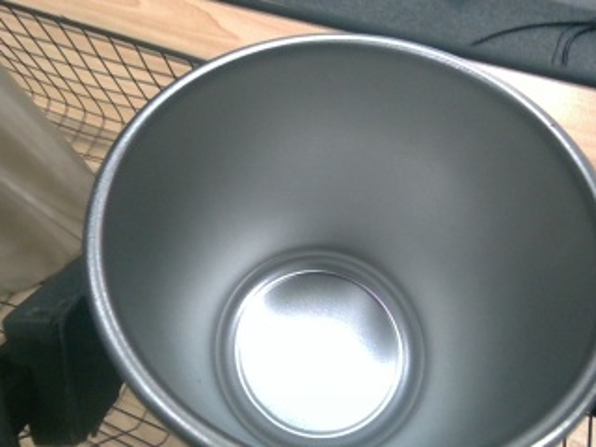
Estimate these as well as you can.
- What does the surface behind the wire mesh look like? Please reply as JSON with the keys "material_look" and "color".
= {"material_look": "wood", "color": "light brown"}
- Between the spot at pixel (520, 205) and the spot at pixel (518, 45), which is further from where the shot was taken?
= spot at pixel (518, 45)
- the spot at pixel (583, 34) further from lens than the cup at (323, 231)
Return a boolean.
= true
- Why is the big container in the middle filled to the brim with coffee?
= It isn't filled with coffee; the container is empty, and you can see right down to its shiny bottom.
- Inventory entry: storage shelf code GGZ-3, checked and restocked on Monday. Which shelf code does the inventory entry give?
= The inventory entry gives the shelf code GGZ-3.
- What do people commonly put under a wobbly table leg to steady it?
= A folded piece of paper
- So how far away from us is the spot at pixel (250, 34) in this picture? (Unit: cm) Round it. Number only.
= 28
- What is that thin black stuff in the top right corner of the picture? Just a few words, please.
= Thin black wires or cords
